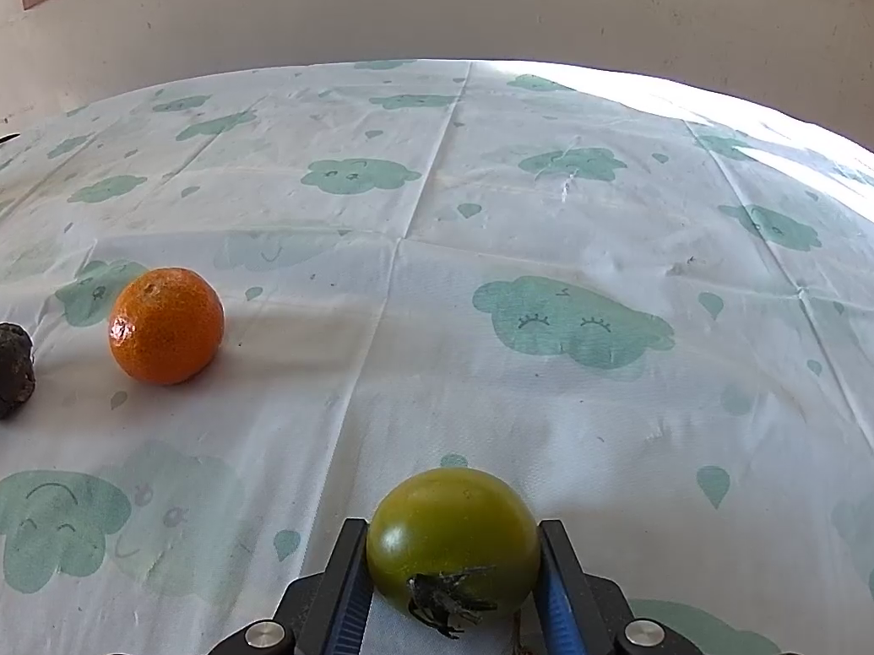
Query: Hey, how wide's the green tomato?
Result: roughly 35 mm
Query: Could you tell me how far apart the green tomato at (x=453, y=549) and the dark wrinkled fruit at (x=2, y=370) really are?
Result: roughly 174 mm
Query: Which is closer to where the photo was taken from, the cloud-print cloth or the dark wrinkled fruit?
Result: the dark wrinkled fruit
